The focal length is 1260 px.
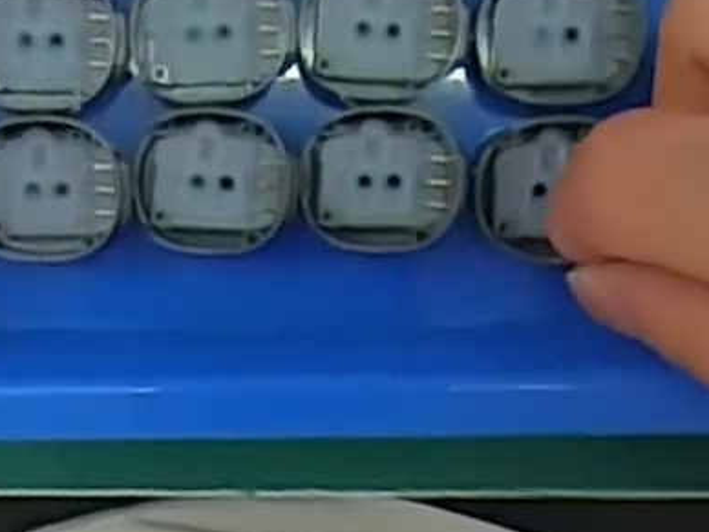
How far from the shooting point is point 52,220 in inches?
8.84

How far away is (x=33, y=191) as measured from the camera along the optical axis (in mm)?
224

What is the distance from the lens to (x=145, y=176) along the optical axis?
0.23m

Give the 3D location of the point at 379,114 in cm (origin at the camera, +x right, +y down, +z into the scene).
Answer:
(0.4, -2.7, 23.0)

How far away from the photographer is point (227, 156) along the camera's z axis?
227mm

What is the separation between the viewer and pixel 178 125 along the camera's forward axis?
226mm

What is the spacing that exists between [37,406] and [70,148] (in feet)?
0.15

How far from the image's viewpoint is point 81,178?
224 millimetres

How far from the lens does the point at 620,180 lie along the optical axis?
18.5 centimetres

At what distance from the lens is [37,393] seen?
0.712 feet

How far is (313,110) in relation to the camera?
0.749 ft

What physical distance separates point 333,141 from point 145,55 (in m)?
0.04

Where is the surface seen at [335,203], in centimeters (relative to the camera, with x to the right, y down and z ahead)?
(-0.4, -1.1, 22.9)

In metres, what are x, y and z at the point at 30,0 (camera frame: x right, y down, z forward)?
(-0.057, -0.047, 0.221)

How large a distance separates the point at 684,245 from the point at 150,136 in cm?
9.6
